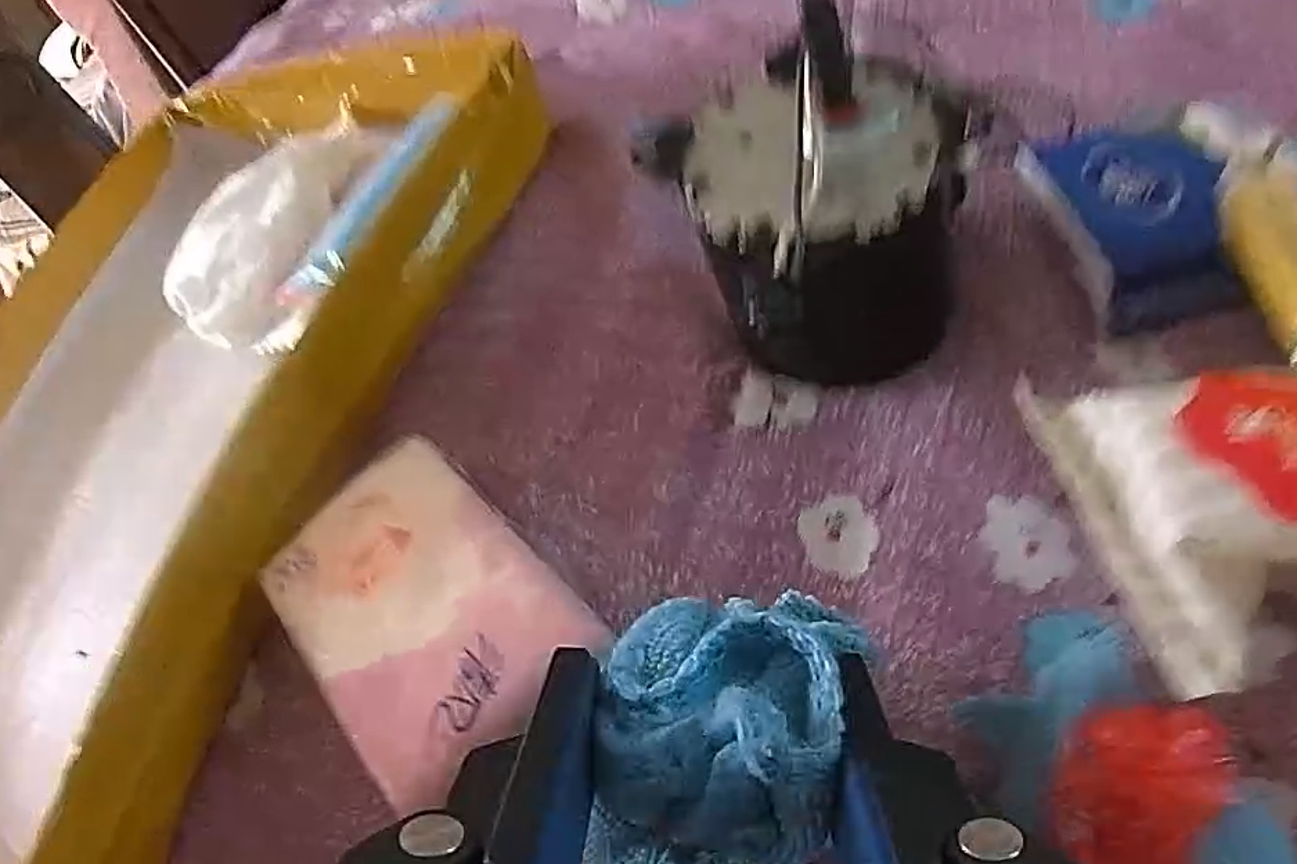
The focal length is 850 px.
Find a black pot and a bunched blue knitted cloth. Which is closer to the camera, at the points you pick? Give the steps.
Black pot: at (822, 245), depth ≈ 16.0 cm
Bunched blue knitted cloth: at (713, 742), depth ≈ 10.8 cm
Depths: 10.8 < 16.0
Answer: bunched blue knitted cloth
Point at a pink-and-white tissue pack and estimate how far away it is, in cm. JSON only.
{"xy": [424, 589], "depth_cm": 16.7}
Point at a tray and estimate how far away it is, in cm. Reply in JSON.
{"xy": [381, 344], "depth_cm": 22.8}
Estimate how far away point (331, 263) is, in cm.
22.6
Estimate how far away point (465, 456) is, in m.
0.217
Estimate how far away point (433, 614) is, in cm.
16.3
